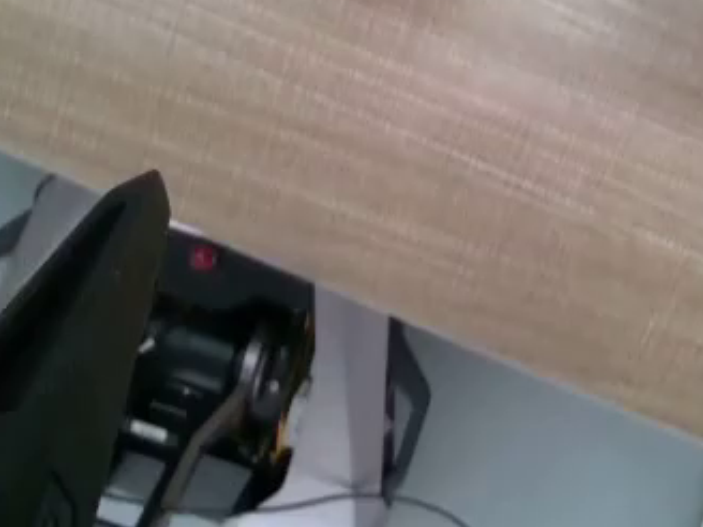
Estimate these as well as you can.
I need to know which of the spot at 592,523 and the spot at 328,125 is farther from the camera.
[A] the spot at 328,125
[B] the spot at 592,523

[B] the spot at 592,523

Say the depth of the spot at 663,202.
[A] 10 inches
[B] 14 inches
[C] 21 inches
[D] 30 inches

[A] 10 inches

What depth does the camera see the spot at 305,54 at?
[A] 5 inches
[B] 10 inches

[B] 10 inches

